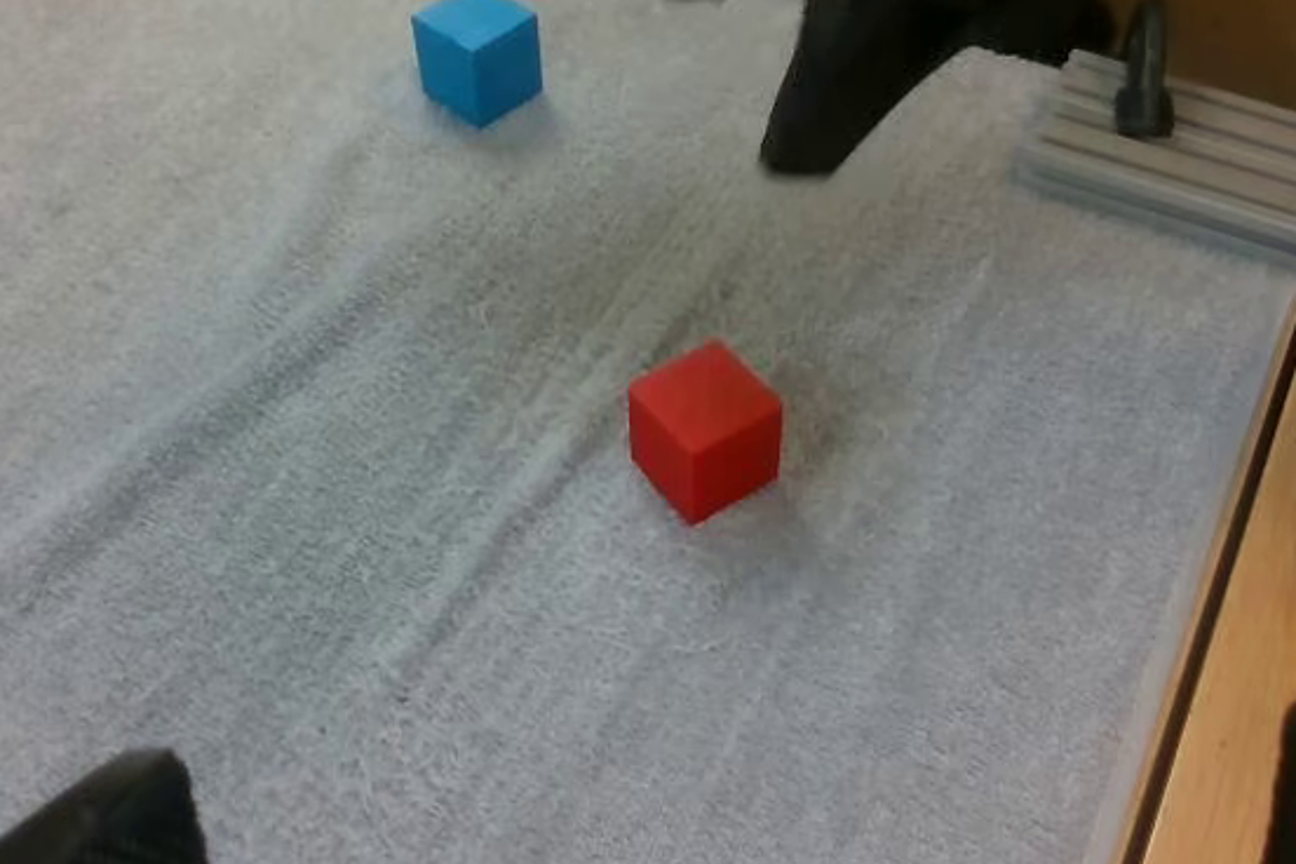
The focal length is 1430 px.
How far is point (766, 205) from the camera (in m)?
0.62
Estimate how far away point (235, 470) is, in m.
0.54
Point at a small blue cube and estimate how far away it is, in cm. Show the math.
Position in the image: (477, 52)
Edges: (420, 83), (535, 26)
Size in the image = sqrt((535 - 420)**2 + (83 - 26)**2) = 128 px
Physical size ~ 6.2 cm
Distance from the camera = focal length * physical size / size in the image = 1430 * 6.2 / 128 = 69.3 cm
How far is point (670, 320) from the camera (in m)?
0.58
